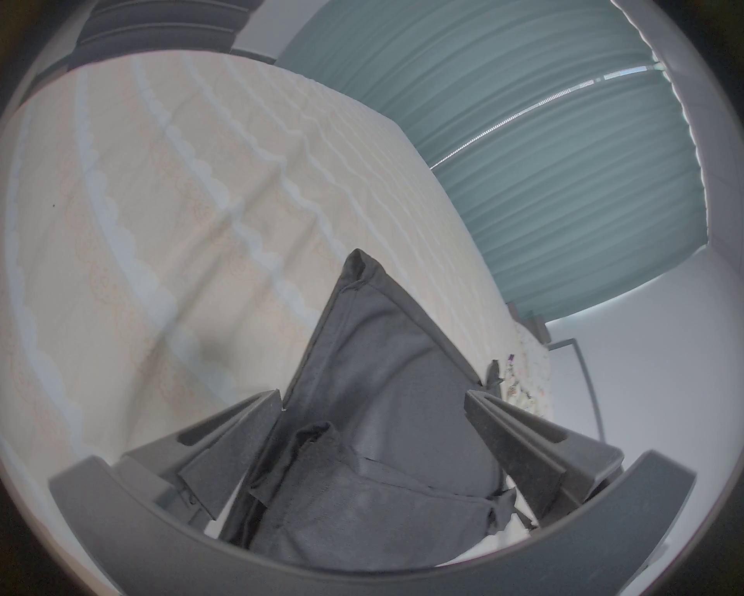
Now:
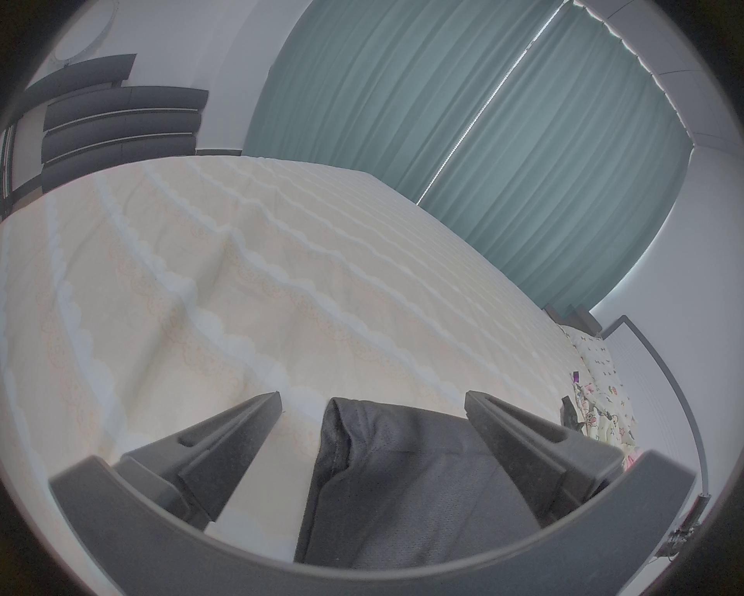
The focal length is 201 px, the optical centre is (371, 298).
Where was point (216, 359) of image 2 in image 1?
[296, 209]
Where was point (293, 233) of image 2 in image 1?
[338, 154]
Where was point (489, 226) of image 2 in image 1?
[486, 213]
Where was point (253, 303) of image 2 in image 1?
[316, 188]
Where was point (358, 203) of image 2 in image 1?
[383, 148]
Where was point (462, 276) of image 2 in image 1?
[445, 238]
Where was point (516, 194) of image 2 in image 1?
[521, 196]
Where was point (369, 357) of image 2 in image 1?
[374, 247]
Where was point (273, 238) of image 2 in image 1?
[325, 153]
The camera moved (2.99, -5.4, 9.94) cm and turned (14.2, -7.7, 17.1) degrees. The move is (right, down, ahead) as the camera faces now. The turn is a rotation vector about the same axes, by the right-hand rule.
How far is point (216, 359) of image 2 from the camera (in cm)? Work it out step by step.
Match in image 1: (296, 209)
Lens distortion: too large to triangulate
Depth by eye ≈ 9.8 cm
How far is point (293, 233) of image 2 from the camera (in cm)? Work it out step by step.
Match in image 1: (338, 154)
Lens distortion: too large to triangulate
Depth by eye ≈ 23.4 cm
